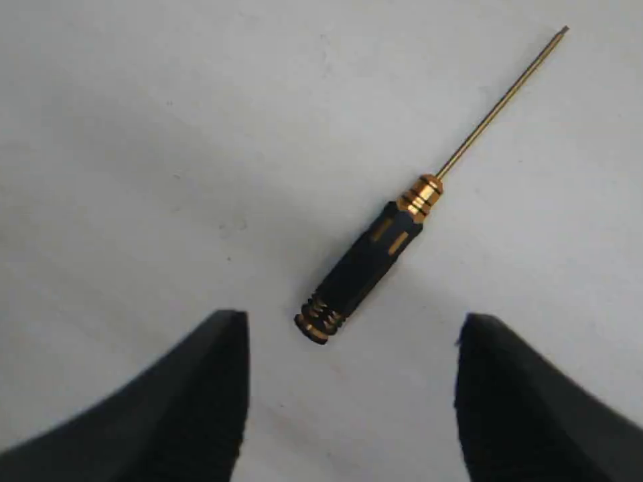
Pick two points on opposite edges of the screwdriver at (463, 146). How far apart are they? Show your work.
Actual size ~ 16.8 cm
Edge pixels: (305, 335), (563, 27)
Size in pixels = sqrt((563 - 305)**2 + (335 - 27)**2) = 402 px
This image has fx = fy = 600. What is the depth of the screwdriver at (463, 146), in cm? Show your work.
Distance = focal length * actual size / size in pixels = 600 * 16.8 / 402 = 25.1 cm
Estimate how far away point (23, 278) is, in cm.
27.2
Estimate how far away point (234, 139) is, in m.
0.263
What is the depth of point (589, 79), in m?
0.252
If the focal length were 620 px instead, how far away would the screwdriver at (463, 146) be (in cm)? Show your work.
Distance = focal length * actual size / size in pixels = 620 * 16.8 / 402 = 25.9 cm
